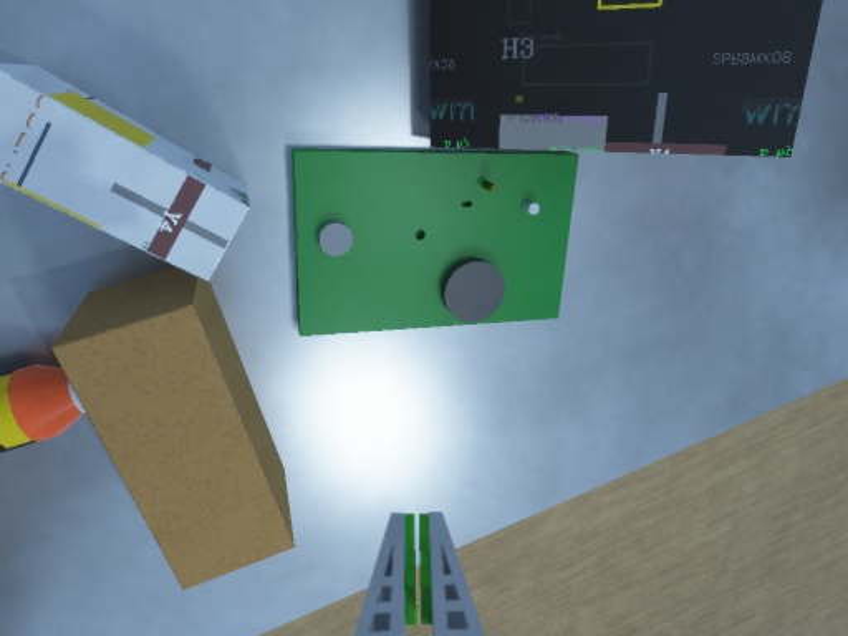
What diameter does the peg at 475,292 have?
1.8 inches
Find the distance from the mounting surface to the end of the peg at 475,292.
0.4 inches
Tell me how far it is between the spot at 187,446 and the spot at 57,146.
6.7 inches
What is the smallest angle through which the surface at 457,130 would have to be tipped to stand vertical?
53°
